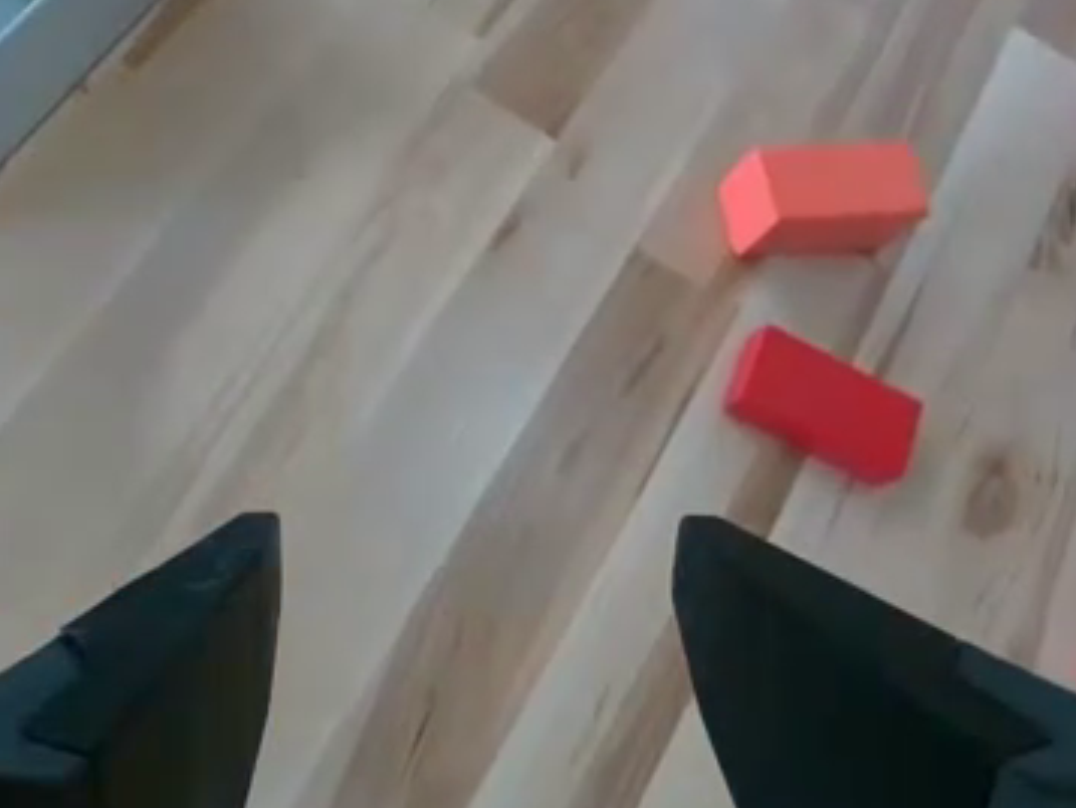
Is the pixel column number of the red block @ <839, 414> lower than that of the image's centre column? no
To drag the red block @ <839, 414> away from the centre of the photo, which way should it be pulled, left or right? right
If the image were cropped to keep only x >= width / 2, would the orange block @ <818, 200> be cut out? no
